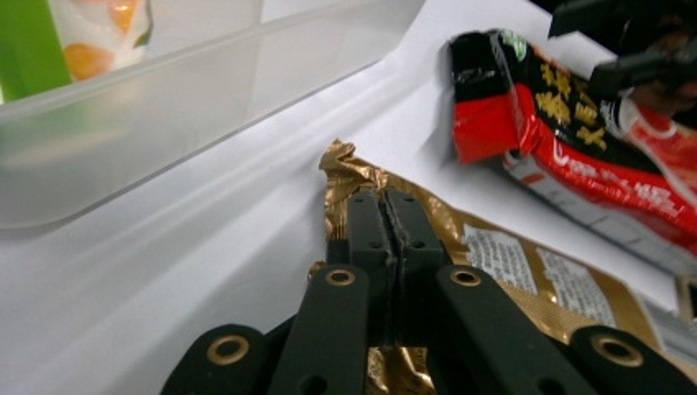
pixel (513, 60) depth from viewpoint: 0.22 meters.
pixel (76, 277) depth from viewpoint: 0.10 meters.
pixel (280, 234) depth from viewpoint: 0.13 meters.
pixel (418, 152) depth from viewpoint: 0.18 meters.
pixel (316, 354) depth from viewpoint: 0.05 meters.
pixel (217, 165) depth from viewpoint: 0.14 meters.
